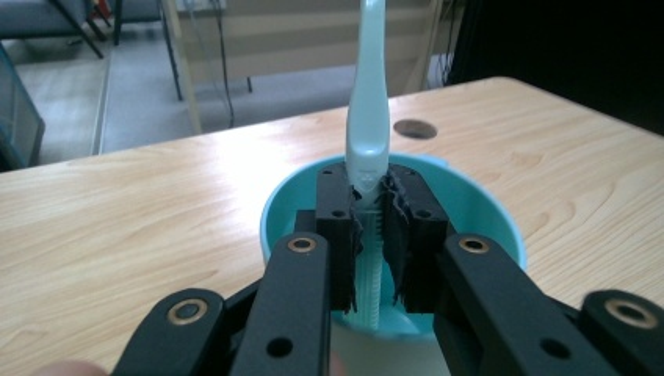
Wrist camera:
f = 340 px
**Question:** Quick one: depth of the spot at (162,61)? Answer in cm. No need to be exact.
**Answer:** 250 cm.

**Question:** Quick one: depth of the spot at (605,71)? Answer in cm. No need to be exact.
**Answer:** 88 cm.

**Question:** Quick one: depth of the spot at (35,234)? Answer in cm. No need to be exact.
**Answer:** 24 cm.

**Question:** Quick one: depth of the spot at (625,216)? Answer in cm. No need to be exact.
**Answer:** 27 cm.

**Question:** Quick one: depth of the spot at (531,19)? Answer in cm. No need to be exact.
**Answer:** 105 cm.

